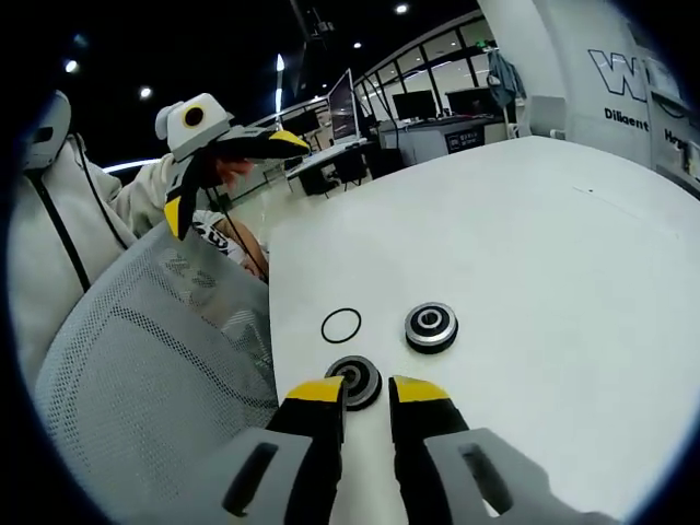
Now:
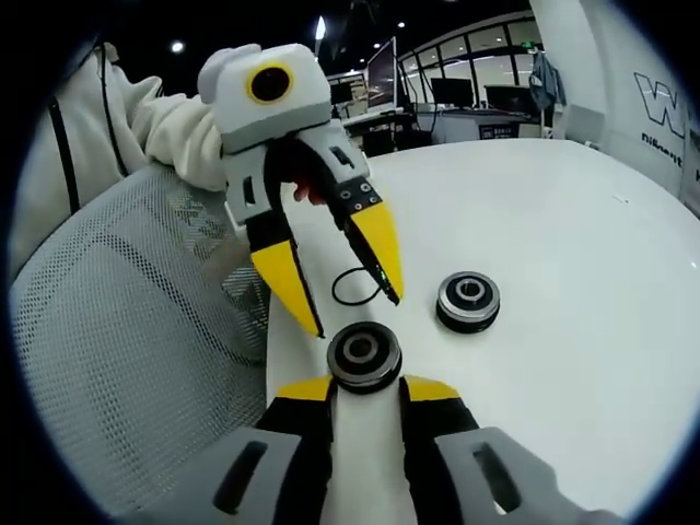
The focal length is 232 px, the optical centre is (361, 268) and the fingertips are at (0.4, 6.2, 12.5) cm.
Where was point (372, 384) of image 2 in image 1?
[359, 403]
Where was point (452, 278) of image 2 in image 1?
[415, 311]
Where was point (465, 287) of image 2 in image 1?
[425, 317]
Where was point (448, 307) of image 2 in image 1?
[414, 336]
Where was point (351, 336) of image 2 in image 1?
[340, 368]
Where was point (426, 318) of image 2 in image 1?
[398, 345]
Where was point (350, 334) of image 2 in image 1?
[339, 367]
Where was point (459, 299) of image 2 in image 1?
[422, 328]
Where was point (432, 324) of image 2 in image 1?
[404, 349]
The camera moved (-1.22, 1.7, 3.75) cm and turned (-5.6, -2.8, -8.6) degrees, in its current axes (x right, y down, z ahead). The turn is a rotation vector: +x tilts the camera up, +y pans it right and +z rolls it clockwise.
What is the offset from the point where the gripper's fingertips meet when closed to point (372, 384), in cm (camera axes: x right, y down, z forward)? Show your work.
Same point in image 1: (359, 403)
Lens distortion: too large to triangulate
Depth ≈ 10.8 cm
Right of the camera ≈ 0.6 cm
Down from the camera ≈ 5.9 cm
From the fingertips = (right, down, depth) - fingertips = (0.6, 5.9, 10.8) - (0.4, 6.2, 12.5) = (0.2, -0.3, -1.7) cm
Between the fingers? yes
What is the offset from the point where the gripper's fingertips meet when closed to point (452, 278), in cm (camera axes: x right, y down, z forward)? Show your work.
Same point in image 1: (415, 311)
Lens distortion: too large to triangulate
Depth ≈ 14.8 cm
Right of the camera ≈ 6.1 cm
Down from the camera ≈ 0.7 cm
From the fingertips = (right, down, depth) - fingertips = (6.1, 0.7, 14.8) - (0.4, 6.2, 12.5) = (5.7, -5.5, 2.3) cm
Between the fingers? no
